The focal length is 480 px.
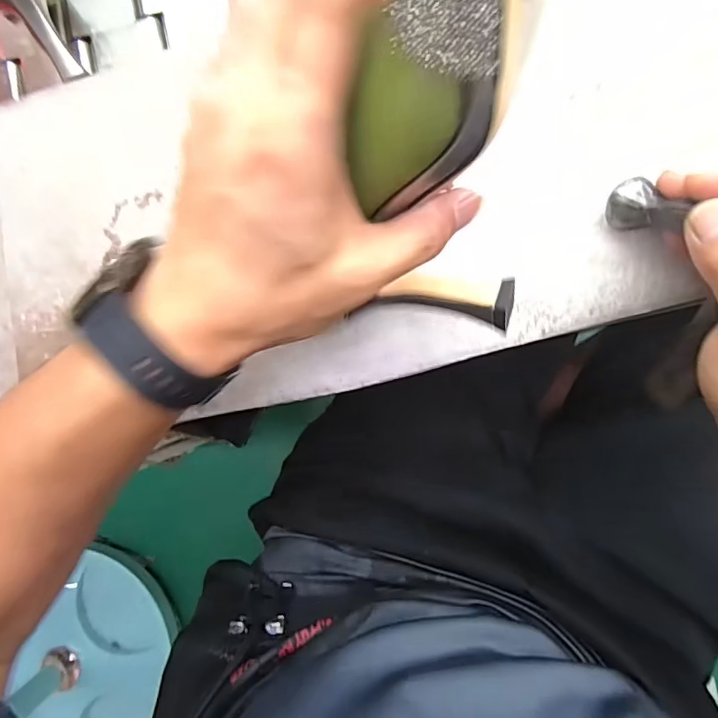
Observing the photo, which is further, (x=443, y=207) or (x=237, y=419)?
(x=237, y=419)

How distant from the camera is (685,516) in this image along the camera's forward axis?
1.455ft

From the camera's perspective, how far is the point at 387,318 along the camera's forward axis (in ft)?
0.985

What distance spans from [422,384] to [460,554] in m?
0.134

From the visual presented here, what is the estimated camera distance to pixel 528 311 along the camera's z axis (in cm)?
29.3

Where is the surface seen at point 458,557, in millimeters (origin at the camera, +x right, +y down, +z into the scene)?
(71, 143, 371)

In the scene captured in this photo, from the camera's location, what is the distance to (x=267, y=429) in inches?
45.86

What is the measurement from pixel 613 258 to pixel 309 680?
289 mm

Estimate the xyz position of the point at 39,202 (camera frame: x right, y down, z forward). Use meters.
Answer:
(-0.218, -0.108, 0.306)

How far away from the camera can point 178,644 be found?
14.83 inches

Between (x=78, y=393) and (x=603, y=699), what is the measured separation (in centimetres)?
33.1

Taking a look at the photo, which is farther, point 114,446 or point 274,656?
point 274,656

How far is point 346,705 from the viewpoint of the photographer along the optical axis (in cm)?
23.9

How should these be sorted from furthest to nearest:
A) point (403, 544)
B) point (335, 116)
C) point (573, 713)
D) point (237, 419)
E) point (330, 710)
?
point (237, 419), point (403, 544), point (573, 713), point (330, 710), point (335, 116)

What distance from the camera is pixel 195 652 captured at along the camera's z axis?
14.47 inches

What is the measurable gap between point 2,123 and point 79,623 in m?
1.072

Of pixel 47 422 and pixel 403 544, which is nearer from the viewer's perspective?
pixel 47 422

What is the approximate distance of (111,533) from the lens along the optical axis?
3.408ft

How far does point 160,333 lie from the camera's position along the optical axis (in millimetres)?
176

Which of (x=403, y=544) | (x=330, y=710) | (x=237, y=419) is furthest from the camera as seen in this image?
(x=237, y=419)

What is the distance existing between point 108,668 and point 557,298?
1210 mm

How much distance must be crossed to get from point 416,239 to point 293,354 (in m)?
0.145

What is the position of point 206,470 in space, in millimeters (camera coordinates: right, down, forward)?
(-362, 250, 1127)
